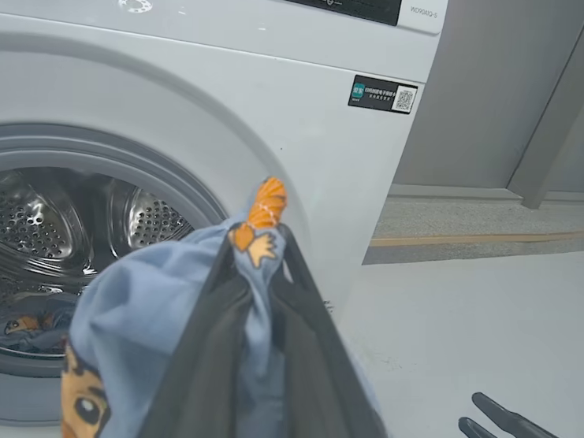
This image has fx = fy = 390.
In the real scene, the washing machine near (281,75) and the point at (340,257) are separated by 191 millimetres, point to point.
Seen from the camera, of the point at (213,182) and the point at (144,121) the further one is the point at (213,182).
The point at (567,309) sits deeper in the scene than the point at (247,43), by 1305 millimetres.
